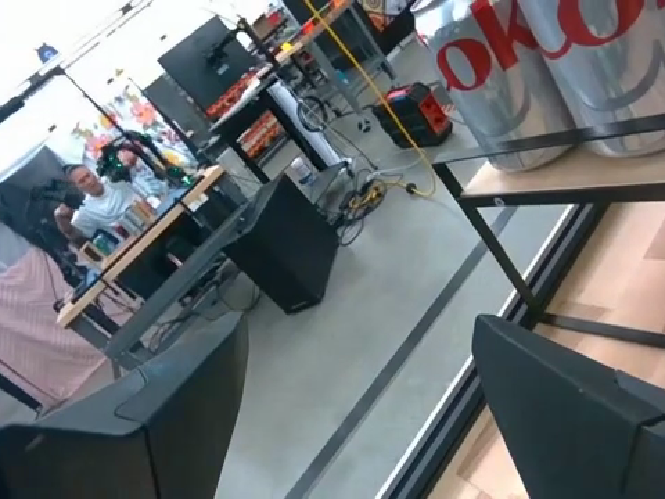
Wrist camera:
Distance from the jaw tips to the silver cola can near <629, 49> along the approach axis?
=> 0.121 m
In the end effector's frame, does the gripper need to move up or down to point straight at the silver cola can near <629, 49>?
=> Up
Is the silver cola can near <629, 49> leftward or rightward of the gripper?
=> Right
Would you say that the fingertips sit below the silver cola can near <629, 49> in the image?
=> Yes
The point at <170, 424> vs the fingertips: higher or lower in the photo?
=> Lower
